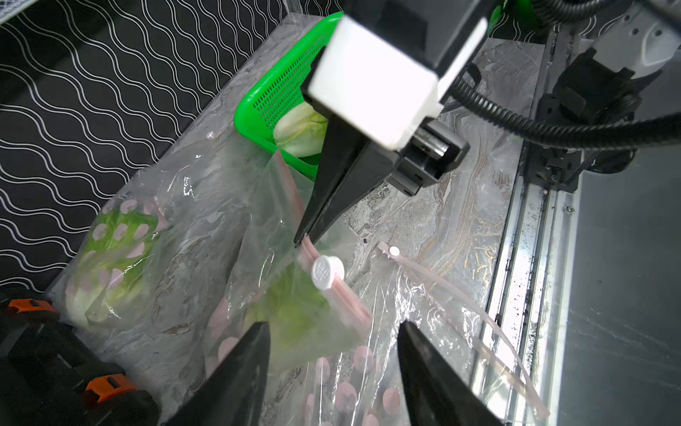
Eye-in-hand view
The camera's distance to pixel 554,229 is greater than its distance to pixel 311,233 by 20 centimetres.
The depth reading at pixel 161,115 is 58 centimetres.
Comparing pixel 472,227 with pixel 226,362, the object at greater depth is pixel 472,227.
